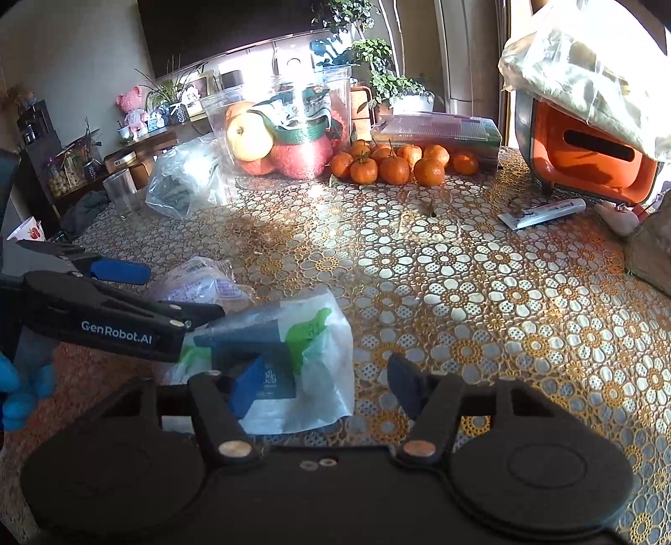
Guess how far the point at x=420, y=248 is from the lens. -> The range from the camera to the point at x=420, y=248 is 10.0 in.
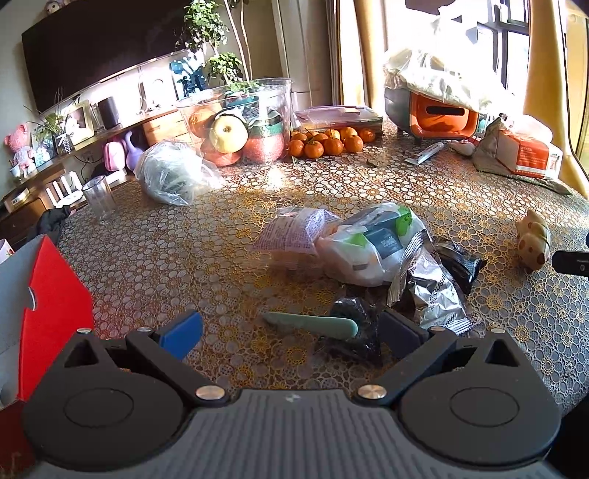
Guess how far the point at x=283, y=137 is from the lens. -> The range from the camera to the point at x=283, y=137 is 19.1 in.
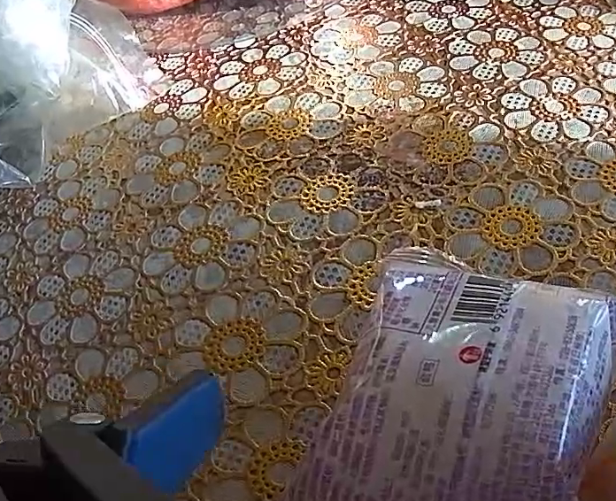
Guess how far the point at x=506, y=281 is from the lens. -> The range from the camera to the point at x=506, y=281 is 5.8 in.
